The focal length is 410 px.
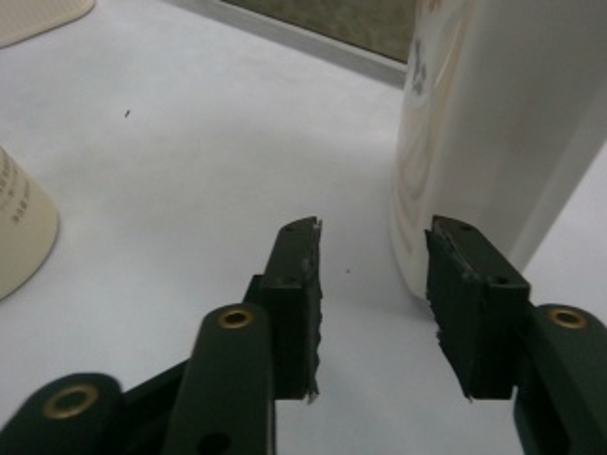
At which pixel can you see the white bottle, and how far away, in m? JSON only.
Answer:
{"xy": [507, 122], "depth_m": 0.098}

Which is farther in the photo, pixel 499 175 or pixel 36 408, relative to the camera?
pixel 499 175

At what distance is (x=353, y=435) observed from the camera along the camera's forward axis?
0.481ft

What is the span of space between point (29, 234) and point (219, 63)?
0.161 metres

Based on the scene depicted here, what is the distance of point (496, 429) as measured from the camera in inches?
5.56

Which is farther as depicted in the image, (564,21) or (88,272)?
(88,272)

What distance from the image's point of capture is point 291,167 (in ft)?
0.734

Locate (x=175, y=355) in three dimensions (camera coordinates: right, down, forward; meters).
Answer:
(-0.051, 0.052, 0.171)

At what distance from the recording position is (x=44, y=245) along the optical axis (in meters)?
0.202

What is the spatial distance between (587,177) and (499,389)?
0.177 metres

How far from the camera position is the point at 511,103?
0.308ft

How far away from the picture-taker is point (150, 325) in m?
0.180

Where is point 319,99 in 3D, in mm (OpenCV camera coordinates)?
(11, -79, 254)

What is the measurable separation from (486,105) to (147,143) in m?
0.202

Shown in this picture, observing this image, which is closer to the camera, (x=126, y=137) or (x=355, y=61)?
(x=126, y=137)

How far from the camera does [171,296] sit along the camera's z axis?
187 millimetres

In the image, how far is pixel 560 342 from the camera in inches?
2.36
